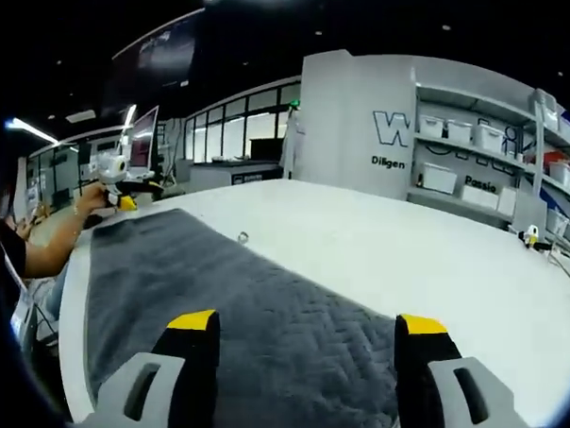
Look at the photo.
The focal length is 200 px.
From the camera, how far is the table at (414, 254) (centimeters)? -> Roughly 35.0 centimeters.
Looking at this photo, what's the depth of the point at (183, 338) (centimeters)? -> 7.4 centimeters, roughly.
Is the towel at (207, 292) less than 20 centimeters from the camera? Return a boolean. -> false
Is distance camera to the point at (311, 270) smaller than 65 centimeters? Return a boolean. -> true
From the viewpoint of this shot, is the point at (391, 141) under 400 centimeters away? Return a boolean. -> true
